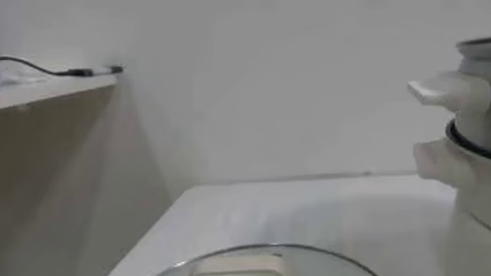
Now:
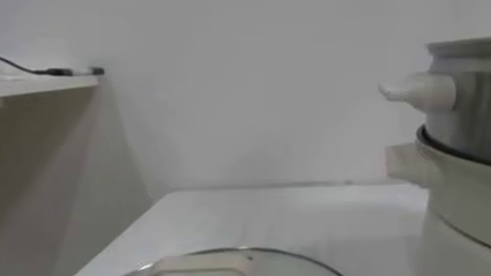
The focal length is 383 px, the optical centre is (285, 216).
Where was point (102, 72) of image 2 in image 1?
[120, 70]
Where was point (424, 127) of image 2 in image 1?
[453, 124]
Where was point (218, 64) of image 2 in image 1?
[236, 58]
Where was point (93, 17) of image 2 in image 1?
[109, 17]
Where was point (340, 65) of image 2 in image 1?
[358, 55]
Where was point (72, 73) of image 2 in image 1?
[92, 73]
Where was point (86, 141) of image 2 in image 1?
[107, 140]
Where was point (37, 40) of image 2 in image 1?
[56, 42]
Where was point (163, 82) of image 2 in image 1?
[181, 79]
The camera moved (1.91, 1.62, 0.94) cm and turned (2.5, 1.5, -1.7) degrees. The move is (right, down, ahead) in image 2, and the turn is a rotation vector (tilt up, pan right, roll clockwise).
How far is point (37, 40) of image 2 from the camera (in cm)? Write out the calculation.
Same point in image 1: (56, 42)
Lens distortion: small
Without the rotation = (56, 42) rotated by (-2.5, -1.5, 1.7) degrees = (52, 52)
Parallax in x = 52 - 37 = 15 px
Pixels from centre = 52 - 285 = -233 px
Depth = (focal length * move right - pixels from centre * move ahead) / parallax = (383 * 1.91 - (-233) * 0.94) / 15 = (731.53 - (-219.02)) / 15 = 950.55 / 15 = 63.4 cm
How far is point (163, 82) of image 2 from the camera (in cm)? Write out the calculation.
Same point in image 1: (181, 79)
Lens distortion: small
Without the rotation = (181, 79) rotated by (-2.5, -1.5, 1.7) degrees = (176, 94)
Parallax in x = 176 - 163 = 13 px
Pixels from centre = 176 - 285 = -109 px
Depth = (focal length * move right - pixels from centre * move ahead) / parallax = (383 * 1.91 - (-109) * 0.94) / 13 = (731.53 - (-102.46)) / 13 = 833.99 / 13 = 64.2 cm
